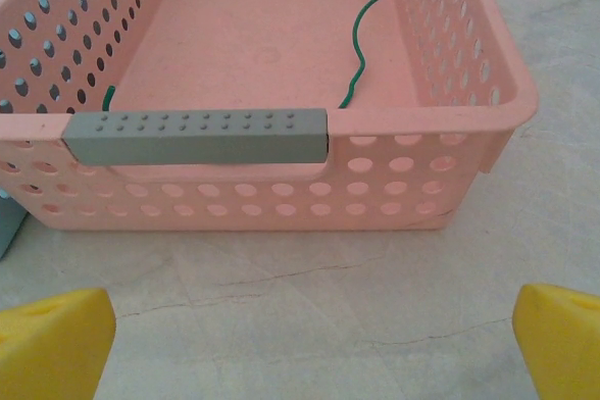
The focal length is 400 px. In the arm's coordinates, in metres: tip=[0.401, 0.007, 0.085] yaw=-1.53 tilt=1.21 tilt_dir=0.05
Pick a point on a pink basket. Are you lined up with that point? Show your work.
Pink basket: at (192, 37)
Going straight down, the gripper lands at: (320, 387)
Error right in the picture ≈ -0.089 m
Error up in the picture ≈ 0.229 m
Picture right, in the arm's axes = (cos(yaw), sin(yaw)) = (cos(-1.53), sin(-1.53)) = (0.041, -0.999)
Picture up, in the arm's axes = (-sin(yaw), cos(yaw)) = (0.999, 0.041)
Move = error right · picture right + error up · picture up = -0.089 · (0.041, -0.999) + 0.229 · (0.999, 0.041) = (0.225, 0.098) m
New position = tip + move = (0.401, 0.007) + (0.225, 0.098) = (0.626, 0.105) m
Distance to move = √(0.225² + 0.098²) = 0.245 m
Lined up (within 0.02 m)? 0.245 ≥ 0.02, so no
